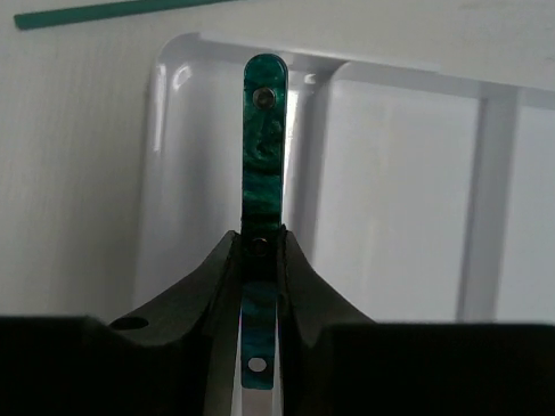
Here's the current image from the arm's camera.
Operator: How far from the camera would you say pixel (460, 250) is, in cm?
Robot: About 26.2 centimetres
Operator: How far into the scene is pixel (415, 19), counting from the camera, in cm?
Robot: About 25.4 centimetres
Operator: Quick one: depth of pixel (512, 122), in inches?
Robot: About 9.4 inches
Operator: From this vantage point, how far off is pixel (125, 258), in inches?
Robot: About 9.6 inches
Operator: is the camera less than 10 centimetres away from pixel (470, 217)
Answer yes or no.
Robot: No
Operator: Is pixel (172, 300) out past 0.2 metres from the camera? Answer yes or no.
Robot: No
